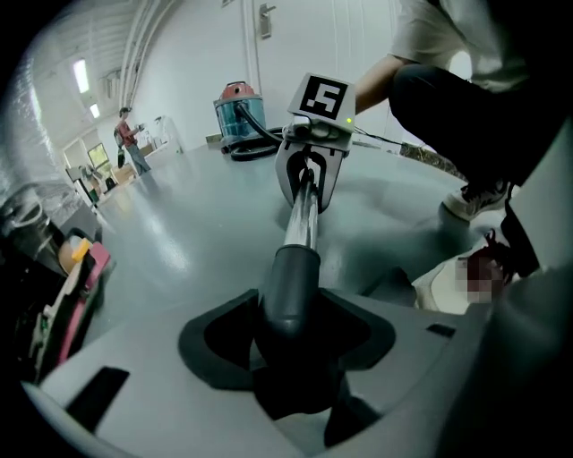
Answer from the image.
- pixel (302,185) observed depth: 21 centimetres
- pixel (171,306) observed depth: 16 centimetres
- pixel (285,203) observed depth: 32 centimetres
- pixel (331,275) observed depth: 18 centimetres
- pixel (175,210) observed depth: 35 centimetres
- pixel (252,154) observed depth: 60 centimetres
